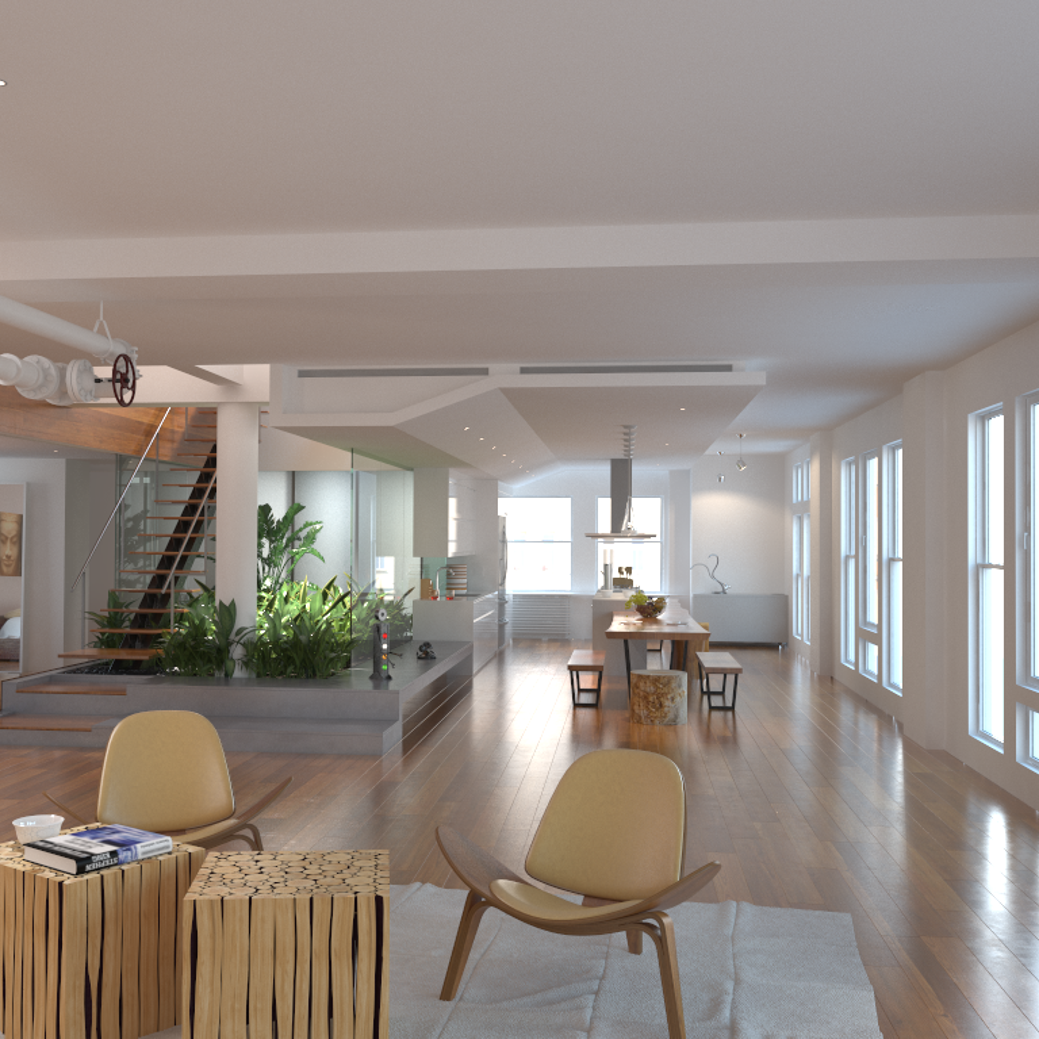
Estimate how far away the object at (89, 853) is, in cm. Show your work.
Endpoints: (32, 863), (160, 834)
True span ~ 39.5 cm
Apparent span = sqrt((160 - 32)**2 + (863 - 834)**2) = 131 px
Focal length ~ 1200 px
Distance from the camera = focal length * true span / apparent span = 1200 * 39.5 / 131 = 361.8 cm
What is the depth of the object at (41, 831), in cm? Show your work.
Endpoints: (15, 830), (64, 817)
True span ~ 15.9 cm
Apparent span = sqrt((64 - 15)**2 + (830 - 817)**2) = 51 px
Distance from the camera = focal length * true span / apparent span = 1200 * 15.9 / 51 = 374.1 cm
